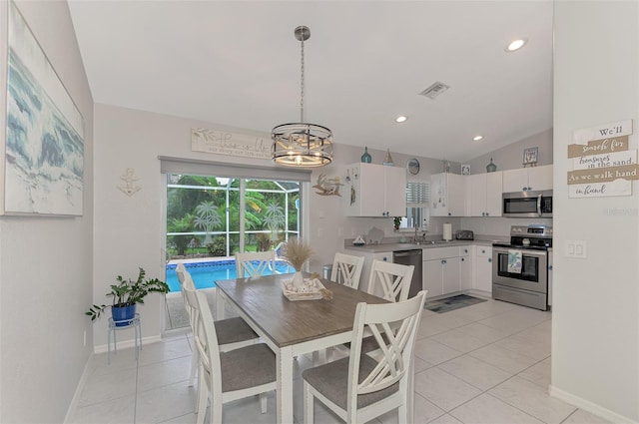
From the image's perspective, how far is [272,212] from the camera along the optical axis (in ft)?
15.1

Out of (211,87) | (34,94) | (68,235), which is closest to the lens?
(34,94)

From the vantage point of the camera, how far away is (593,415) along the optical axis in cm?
205

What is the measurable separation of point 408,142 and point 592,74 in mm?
2849

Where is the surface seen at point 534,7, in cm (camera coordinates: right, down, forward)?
(175, -166, 245)

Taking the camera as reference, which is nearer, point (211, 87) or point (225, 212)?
point (211, 87)

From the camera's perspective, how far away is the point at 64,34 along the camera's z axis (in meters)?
1.94

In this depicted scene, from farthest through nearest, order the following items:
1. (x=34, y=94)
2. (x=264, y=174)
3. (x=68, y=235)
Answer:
(x=264, y=174)
(x=68, y=235)
(x=34, y=94)

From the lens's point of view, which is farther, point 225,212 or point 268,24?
point 225,212

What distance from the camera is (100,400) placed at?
2225mm

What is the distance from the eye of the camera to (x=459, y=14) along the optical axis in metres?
2.41

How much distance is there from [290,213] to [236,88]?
2.05 m

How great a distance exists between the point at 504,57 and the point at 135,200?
4056 mm

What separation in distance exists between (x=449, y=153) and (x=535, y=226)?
1.88m

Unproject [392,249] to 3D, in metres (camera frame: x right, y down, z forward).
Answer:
(1.06, 0.55, 4.34)

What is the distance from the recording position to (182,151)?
11.1ft

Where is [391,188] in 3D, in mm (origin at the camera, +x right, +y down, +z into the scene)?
(1155, -382, 4805)

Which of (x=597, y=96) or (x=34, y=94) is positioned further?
(x=597, y=96)

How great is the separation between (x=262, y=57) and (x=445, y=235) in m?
4.56

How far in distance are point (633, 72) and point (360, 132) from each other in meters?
2.83

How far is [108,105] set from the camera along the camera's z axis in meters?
3.03

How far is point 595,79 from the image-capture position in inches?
82.0

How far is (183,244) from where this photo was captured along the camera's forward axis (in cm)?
386
